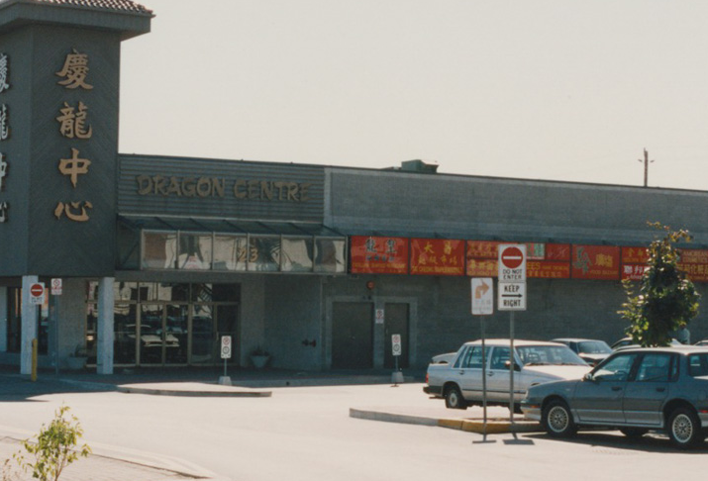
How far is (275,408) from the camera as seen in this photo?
28.4 metres

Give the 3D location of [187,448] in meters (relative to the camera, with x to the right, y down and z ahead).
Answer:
(-2.49, 3.13, 18.39)

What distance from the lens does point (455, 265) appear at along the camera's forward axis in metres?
45.9

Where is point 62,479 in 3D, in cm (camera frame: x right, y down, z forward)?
(-317, 261, 1339)

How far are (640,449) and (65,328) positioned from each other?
2894 centimetres

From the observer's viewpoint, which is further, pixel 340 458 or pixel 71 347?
pixel 71 347

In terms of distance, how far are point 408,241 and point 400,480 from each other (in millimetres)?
30407

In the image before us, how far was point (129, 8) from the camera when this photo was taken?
41.2m

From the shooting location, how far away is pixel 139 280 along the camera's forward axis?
45.0m

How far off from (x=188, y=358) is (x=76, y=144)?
32.3 feet

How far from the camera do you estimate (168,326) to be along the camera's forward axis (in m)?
45.9

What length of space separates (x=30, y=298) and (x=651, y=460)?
2544cm

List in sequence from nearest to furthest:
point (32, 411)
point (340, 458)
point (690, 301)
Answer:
point (340, 458)
point (32, 411)
point (690, 301)

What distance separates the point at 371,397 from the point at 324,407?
3908 millimetres

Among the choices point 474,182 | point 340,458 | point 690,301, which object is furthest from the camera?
point 474,182

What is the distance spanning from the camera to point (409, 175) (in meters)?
46.5

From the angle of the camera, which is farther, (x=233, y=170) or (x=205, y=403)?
(x=233, y=170)

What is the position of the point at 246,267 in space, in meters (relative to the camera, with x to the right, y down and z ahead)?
(-3.72, 0.94, 42.37)

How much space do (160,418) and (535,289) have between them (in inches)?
1049

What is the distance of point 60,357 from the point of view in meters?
44.1

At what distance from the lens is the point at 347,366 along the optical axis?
45.2m

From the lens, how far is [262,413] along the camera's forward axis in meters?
26.7

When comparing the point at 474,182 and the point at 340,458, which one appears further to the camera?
the point at 474,182
